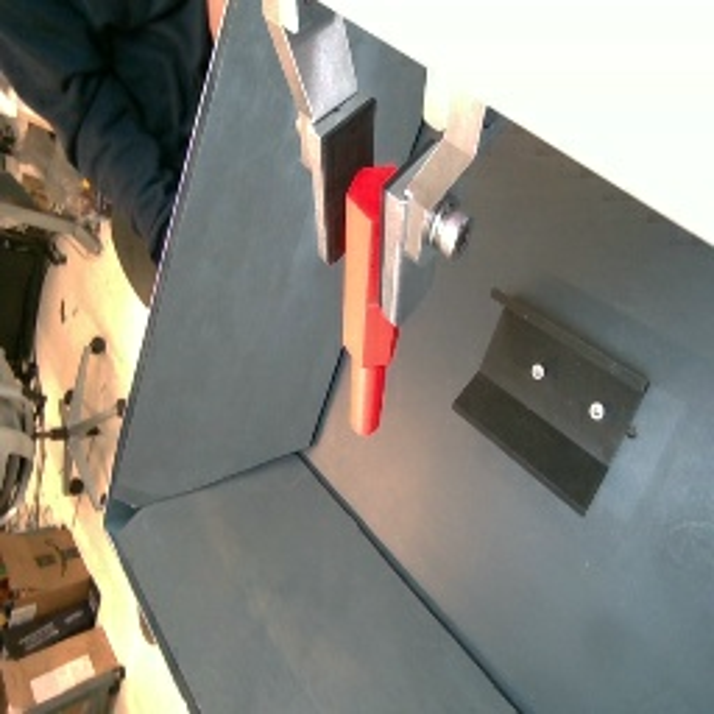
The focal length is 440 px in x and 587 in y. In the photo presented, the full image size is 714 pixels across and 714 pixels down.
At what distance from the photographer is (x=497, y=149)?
1.329 feet

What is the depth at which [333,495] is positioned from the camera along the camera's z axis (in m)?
0.50

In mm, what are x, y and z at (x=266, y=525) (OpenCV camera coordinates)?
(-92, 142, 484)

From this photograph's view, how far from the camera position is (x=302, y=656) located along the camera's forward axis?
41.1 cm

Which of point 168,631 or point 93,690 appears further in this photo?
point 93,690

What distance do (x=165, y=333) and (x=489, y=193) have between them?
348 mm

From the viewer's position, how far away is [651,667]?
0.32 m

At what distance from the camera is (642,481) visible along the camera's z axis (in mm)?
330

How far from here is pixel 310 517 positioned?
1.587ft

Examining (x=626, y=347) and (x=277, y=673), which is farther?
(x=277, y=673)

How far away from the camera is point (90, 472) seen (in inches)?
98.48

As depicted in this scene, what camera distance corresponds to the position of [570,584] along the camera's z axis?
1.166 ft

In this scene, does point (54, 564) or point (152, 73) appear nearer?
point (152, 73)

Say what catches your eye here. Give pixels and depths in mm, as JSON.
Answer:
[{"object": "small dark L-shaped fixture", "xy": [556, 397], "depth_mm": 362}]

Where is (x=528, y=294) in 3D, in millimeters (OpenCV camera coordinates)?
(159, -42, 385)

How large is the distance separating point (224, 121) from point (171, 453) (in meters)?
0.28

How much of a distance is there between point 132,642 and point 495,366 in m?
2.50

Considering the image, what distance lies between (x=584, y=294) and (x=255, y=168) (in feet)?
1.05
